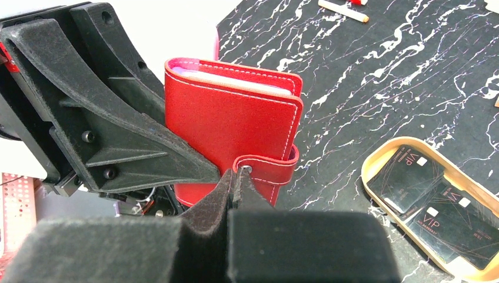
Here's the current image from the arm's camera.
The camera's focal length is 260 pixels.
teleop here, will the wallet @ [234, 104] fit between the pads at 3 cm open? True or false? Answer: False
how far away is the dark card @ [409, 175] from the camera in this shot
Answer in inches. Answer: 14.0 in
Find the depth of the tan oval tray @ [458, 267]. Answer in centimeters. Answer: 31.5 cm
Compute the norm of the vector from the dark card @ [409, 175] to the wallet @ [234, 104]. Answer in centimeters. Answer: 33.2 cm
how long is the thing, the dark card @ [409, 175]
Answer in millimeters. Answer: 87 mm
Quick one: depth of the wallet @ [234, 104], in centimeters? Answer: 12.9 cm
